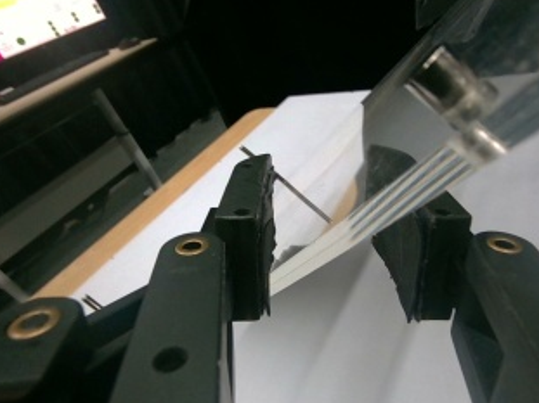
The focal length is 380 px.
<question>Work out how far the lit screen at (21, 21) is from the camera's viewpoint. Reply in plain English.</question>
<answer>I'd estimate 1.56 metres.</answer>
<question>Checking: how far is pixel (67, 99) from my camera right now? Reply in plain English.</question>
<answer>Looks like 1.23 metres.</answer>
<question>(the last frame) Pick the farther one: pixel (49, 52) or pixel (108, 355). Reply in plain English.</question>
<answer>Pixel (49, 52) sits farther back.</answer>
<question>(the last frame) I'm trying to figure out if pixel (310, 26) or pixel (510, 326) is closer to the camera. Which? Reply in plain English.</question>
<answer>Should be pixel (510, 326).</answer>
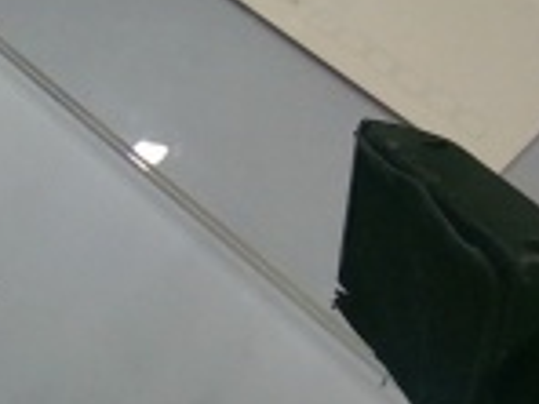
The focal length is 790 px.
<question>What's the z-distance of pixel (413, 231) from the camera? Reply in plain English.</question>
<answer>It's about 0.10 metres away.</answer>
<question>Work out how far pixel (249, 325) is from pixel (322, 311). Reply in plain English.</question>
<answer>Approximately 0.02 metres.</answer>
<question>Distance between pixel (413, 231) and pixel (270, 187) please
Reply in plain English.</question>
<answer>0.11 metres</answer>
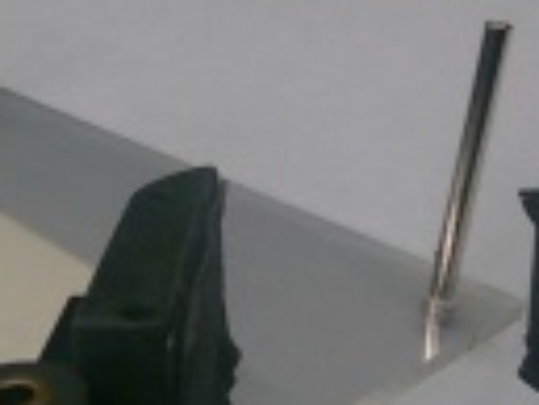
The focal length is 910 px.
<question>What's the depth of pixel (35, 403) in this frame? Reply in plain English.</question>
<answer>Roughly 0.07 metres from the viewpoint.</answer>
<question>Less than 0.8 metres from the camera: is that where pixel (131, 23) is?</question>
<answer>Yes.</answer>
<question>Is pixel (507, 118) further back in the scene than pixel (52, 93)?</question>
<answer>No.</answer>
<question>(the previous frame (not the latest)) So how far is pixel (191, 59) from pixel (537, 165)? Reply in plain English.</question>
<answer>I get 0.10 metres.</answer>
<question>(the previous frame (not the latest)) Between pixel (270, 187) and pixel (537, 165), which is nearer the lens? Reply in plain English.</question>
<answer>The closer one is pixel (270, 187).</answer>
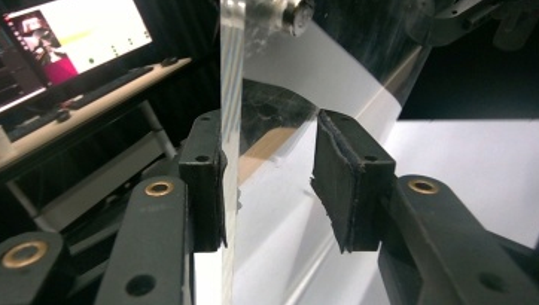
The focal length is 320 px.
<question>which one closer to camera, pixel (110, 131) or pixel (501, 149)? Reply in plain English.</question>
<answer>It's pixel (501, 149).</answer>
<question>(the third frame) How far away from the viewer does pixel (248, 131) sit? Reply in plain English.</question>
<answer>The camera is 0.30 metres from pixel (248, 131).</answer>
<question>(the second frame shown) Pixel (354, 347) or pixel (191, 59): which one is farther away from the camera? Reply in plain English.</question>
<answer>That's pixel (191, 59).</answer>
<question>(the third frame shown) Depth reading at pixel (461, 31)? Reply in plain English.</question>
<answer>Pixel (461, 31) sits about 0.32 metres away.</answer>
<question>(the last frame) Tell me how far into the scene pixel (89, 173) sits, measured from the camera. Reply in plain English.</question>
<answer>Its depth is about 1.78 metres.</answer>
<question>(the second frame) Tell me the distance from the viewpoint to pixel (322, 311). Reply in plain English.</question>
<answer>Its depth is about 0.19 metres.</answer>
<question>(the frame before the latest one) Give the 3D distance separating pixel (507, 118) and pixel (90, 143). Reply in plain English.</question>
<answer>0.14 metres or so.</answer>
